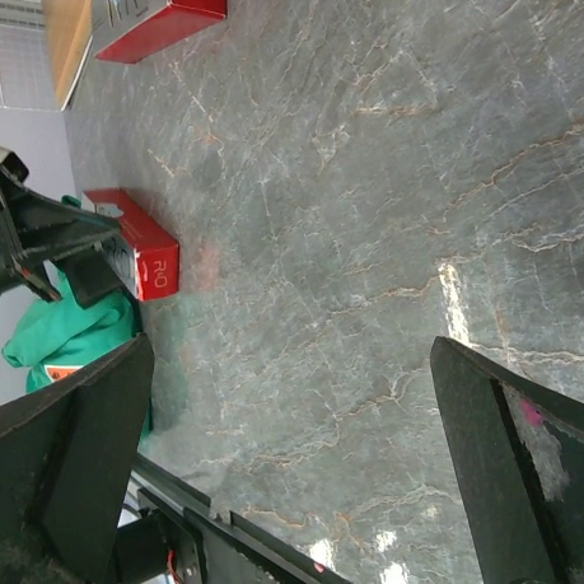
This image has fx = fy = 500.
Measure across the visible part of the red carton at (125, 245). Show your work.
Actual span ≈ 5.9 cm
Edges: (108, 258), (156, 223)
Span in pixels = sqrt((156 - 108)^2 + (258 - 223)^2) = 59 px
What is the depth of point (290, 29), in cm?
27.1
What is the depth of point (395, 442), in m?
0.244
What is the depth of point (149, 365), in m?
0.147
